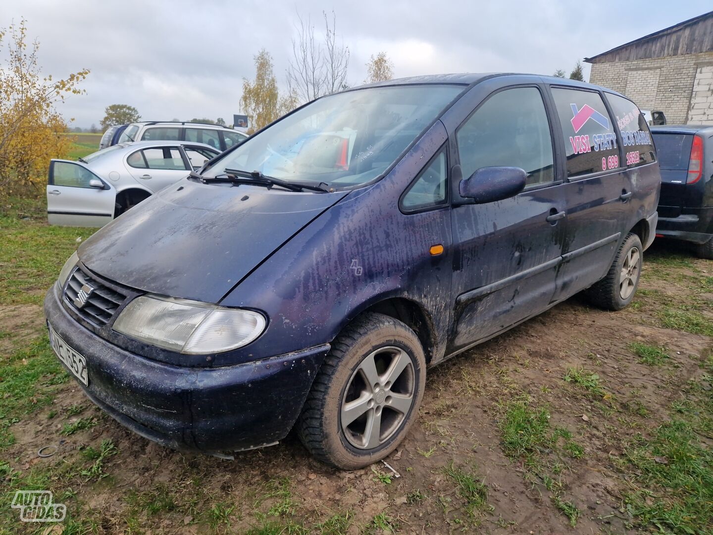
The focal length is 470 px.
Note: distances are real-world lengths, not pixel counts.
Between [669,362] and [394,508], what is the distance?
235cm

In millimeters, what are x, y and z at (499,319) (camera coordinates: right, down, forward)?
(832, 300, 2719)

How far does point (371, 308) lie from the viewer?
2.14 metres

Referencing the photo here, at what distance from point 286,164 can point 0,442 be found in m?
1.95

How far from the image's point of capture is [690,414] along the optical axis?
257cm

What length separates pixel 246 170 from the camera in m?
2.72

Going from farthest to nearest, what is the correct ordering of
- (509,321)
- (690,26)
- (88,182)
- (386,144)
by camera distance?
(690,26) > (88,182) > (509,321) > (386,144)

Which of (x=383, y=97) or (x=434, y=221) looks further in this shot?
(x=383, y=97)

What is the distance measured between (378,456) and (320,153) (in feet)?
5.17

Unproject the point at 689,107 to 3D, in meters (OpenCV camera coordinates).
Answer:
(13.59, -6.51, 19.09)

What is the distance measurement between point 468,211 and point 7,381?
277cm

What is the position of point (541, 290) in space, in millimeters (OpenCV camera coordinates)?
(1171, 145, 2959)

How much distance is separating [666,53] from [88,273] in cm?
2405

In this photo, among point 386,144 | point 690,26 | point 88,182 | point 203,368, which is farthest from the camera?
point 690,26

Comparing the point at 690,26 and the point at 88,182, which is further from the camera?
the point at 690,26

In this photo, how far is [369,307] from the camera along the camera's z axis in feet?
6.93

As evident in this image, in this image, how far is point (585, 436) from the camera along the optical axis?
2389 mm

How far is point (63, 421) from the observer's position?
2.41m

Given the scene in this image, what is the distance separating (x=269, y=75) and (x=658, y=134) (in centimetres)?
2572

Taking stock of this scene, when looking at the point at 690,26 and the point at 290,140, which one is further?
the point at 690,26

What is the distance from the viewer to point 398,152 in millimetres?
2268

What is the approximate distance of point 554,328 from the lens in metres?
3.71

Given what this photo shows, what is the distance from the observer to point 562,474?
2.12 meters
